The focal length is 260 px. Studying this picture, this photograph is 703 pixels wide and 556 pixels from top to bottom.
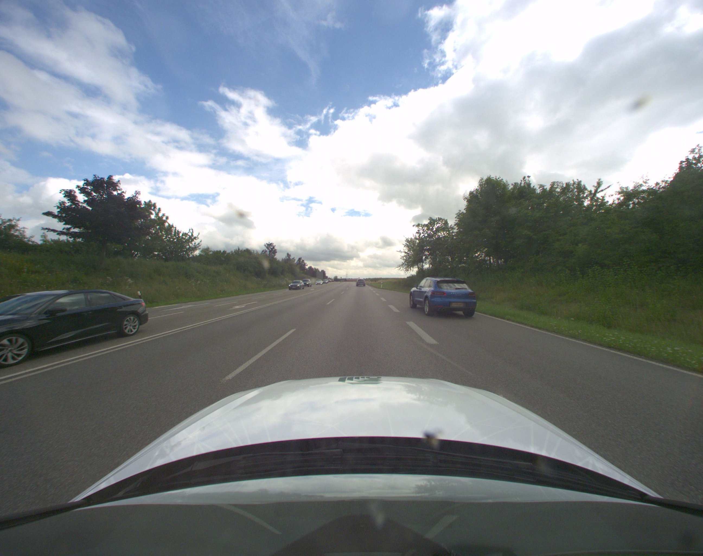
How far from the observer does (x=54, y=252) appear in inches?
801

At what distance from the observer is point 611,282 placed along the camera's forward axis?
12734 mm

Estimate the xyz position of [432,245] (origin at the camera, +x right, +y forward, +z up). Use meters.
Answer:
(9.81, 33.90, 4.00)

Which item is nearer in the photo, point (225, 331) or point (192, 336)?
point (192, 336)

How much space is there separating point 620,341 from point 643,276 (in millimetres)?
8976

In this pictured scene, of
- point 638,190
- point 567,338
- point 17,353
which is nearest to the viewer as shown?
point 17,353

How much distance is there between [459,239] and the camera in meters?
31.6

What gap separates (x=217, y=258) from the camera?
47.1m

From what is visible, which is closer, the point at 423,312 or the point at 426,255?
the point at 423,312

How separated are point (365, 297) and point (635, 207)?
16.7 meters

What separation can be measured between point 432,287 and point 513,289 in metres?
10.9

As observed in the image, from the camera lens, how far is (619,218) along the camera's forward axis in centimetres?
1410

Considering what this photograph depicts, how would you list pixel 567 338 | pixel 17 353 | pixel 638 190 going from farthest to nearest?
pixel 638 190, pixel 567 338, pixel 17 353

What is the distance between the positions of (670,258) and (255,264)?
159 feet

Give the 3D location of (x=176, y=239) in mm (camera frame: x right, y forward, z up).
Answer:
(-26229, 38248, 5341)

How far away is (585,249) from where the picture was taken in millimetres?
14887

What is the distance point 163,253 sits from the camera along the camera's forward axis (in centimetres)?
3623

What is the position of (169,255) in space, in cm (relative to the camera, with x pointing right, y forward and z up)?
(-2515, 3548, 274)

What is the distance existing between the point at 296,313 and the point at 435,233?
91.5 ft

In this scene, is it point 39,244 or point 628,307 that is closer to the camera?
point 628,307

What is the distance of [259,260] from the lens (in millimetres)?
48701

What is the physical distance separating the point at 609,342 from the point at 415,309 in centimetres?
745

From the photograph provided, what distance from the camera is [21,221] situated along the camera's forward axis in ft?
71.6
